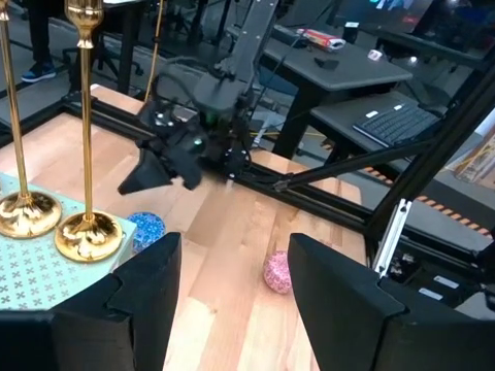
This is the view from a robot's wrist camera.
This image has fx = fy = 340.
If you covered the half of the photo that doesn't show the part of the candle stick holders at pixel [88, 236], which half would stay visible, right or left? Answer: Left
Which direction, right or left, do you sweep the pink disc at pixel [276, 272] to get it farther from the gripper, as the camera sees it? Answer: Right
Viewed in portrait after a clockwise quarter-turn, does the candle stick holders at pixel [88, 236] lie toward the bottom or top? Answer: Top
Would pushing the pink disc at pixel [276, 272] toward the gripper mean moving it rightward in the camera's view? Answer: No
